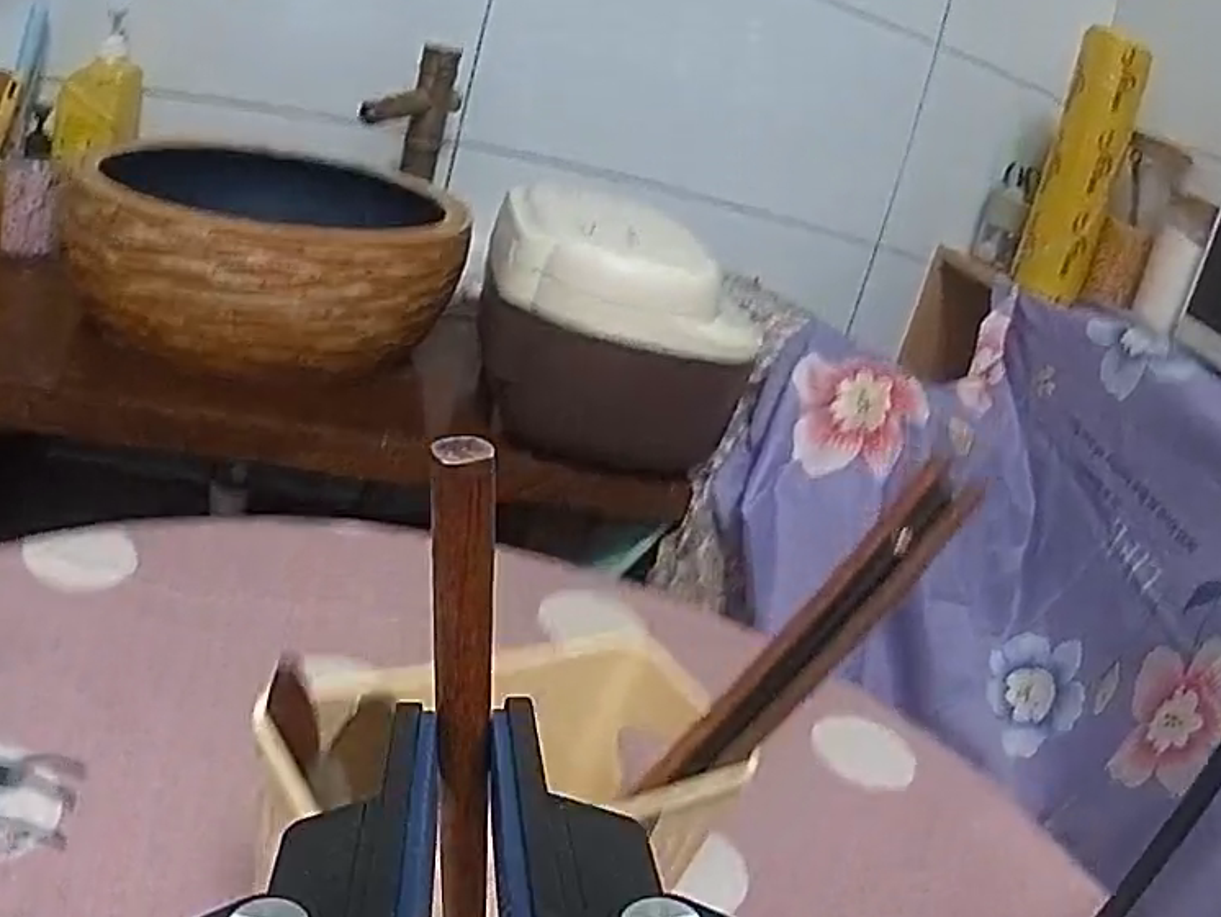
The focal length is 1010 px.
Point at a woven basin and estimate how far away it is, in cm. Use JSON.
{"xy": [264, 259], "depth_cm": 74.3}
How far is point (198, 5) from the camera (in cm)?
102.1
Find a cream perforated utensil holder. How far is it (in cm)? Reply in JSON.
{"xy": [617, 695], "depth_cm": 33.4}
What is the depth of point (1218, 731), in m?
0.664
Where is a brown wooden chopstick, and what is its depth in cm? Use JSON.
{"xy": [462, 588], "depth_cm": 10.8}
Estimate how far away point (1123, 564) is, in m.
0.856
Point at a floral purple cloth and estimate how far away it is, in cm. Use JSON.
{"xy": [1198, 621], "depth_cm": 73.5}
